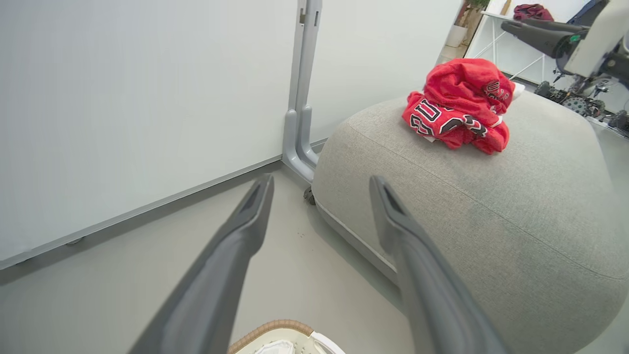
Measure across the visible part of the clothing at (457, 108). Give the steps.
Actual size ≈ 15.8 cm
Endpoints: (452, 148), (465, 58)
Size in pixels = √((465 − 452)² + (148 − 58)²) = 91 px
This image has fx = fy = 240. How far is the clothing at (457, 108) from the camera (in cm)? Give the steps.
Depth = focal length × actual size ÷ size in pixels = 240 × 15.8 ÷ 91 = 41.7 cm
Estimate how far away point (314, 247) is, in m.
0.673
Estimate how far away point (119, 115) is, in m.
0.458
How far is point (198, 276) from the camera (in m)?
0.065
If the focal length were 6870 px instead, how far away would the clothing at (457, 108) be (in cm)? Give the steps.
Depth = focal length × actual size ÷ size in pixels = 6870 × 15.8 ÷ 91 = 1192.8 cm
